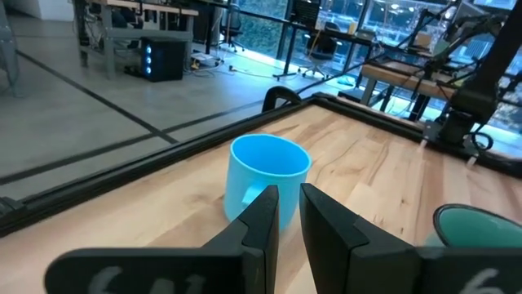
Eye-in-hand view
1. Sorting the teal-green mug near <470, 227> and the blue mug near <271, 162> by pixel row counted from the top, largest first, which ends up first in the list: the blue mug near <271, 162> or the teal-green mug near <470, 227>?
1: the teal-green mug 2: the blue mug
1
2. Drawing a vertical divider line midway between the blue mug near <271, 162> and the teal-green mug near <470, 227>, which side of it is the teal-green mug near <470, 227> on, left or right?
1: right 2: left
1
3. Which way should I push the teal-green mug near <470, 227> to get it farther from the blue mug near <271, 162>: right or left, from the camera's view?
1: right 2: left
1
